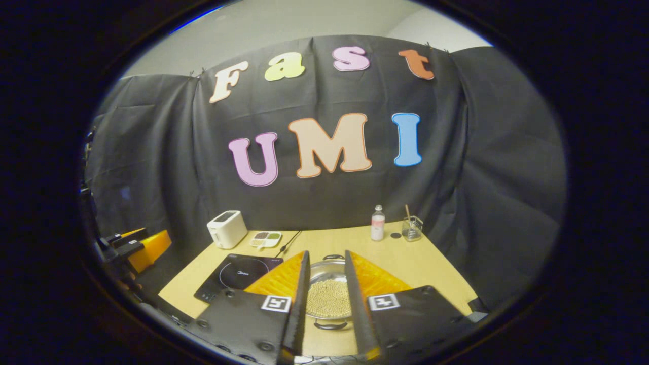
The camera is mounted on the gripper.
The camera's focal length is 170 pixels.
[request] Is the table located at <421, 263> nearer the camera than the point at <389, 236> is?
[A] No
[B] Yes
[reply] [B]
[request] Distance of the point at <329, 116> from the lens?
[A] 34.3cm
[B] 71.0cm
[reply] [B]
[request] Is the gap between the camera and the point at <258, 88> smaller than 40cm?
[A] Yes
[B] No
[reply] [B]
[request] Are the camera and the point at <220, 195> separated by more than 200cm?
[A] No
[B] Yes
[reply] [A]
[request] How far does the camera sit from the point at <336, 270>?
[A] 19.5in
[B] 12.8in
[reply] [A]
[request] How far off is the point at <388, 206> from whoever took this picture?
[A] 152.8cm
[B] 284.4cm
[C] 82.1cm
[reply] [C]
